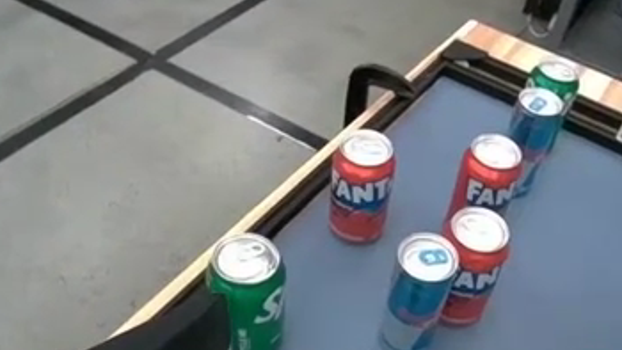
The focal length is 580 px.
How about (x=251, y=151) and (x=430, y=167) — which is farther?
(x=251, y=151)

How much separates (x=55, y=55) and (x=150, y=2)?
1.616 ft

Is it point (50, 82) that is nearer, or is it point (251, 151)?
point (251, 151)

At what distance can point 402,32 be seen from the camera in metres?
2.538

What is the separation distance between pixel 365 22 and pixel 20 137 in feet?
4.695

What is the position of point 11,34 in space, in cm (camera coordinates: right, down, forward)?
(-113.2, -53.1, 240.2)

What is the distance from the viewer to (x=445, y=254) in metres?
0.487

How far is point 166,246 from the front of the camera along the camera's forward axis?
168.8 cm

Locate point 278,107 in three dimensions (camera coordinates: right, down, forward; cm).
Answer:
(-11.1, -24.2, 214.3)

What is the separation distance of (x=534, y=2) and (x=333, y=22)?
3.149 feet

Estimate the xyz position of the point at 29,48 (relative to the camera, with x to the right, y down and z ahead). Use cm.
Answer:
(-104.3, -46.7, 234.2)

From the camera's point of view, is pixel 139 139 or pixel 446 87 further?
pixel 139 139

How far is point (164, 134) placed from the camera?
202.6 centimetres

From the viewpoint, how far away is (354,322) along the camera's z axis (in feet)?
1.929

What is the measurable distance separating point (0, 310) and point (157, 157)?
641mm

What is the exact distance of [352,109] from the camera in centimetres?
88.4

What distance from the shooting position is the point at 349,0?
2.712 metres

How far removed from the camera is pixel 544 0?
2.622 m

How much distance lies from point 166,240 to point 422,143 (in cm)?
109.6

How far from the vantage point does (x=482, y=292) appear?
53.5cm

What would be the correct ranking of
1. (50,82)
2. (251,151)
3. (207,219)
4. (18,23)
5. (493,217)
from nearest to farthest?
1. (493,217)
2. (207,219)
3. (251,151)
4. (50,82)
5. (18,23)

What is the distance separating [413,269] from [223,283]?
0.159 m

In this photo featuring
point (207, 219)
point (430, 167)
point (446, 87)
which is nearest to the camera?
point (430, 167)
